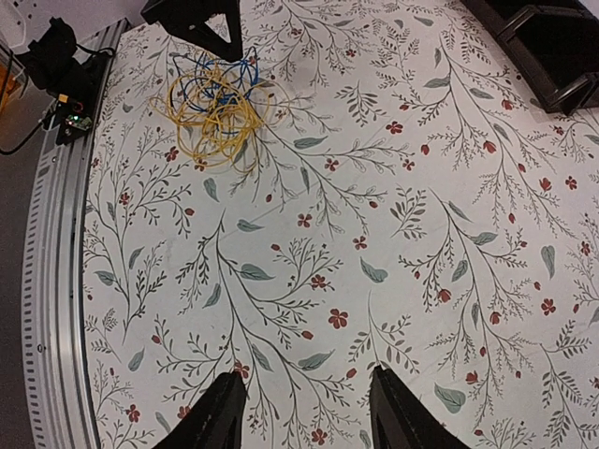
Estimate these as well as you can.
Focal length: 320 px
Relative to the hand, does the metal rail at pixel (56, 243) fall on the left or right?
left
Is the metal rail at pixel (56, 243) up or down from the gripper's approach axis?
down
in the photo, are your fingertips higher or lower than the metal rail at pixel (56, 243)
lower
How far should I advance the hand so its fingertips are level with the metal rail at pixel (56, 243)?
22.8 cm
